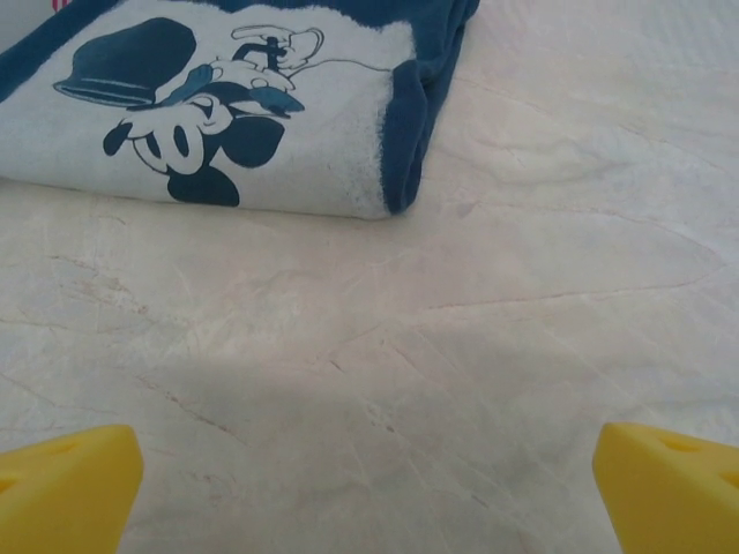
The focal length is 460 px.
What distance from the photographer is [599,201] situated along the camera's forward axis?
0.195 m

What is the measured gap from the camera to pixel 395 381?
14.9cm

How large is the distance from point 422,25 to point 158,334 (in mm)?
200

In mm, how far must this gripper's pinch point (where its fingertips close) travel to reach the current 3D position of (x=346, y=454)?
47

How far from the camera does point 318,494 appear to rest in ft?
0.425

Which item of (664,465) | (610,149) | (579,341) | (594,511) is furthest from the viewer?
(610,149)

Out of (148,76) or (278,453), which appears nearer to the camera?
(278,453)

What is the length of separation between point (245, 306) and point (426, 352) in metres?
0.068

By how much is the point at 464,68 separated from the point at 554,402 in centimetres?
19.7

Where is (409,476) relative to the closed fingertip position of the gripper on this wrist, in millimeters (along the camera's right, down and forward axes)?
(13, 23, 39)

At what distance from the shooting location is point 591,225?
0.613 ft

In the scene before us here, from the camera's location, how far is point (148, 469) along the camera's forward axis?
0.134 meters

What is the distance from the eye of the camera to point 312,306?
16.7cm

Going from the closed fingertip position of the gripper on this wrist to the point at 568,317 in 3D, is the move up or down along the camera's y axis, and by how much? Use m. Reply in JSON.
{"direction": "up", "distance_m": 0.021}

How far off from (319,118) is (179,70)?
0.085 metres

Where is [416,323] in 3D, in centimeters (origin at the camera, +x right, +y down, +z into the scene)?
(1.9, 1.6, 16.2)

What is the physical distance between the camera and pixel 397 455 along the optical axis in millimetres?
135

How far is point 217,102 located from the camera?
196 millimetres

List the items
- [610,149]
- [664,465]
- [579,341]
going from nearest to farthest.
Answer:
[664,465] → [579,341] → [610,149]

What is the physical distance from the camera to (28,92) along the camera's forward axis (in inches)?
8.39

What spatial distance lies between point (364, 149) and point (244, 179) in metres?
0.051

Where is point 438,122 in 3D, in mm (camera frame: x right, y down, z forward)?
(38, -79, 230)

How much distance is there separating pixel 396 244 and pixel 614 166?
112 millimetres

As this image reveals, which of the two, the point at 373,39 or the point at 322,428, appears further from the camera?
the point at 373,39

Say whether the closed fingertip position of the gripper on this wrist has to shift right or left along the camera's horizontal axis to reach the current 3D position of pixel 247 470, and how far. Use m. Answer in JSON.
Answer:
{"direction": "left", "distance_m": 0.035}

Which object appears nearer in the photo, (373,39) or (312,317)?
(312,317)

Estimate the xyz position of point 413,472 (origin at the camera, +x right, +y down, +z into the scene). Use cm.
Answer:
(1.5, 5.7, 13.2)
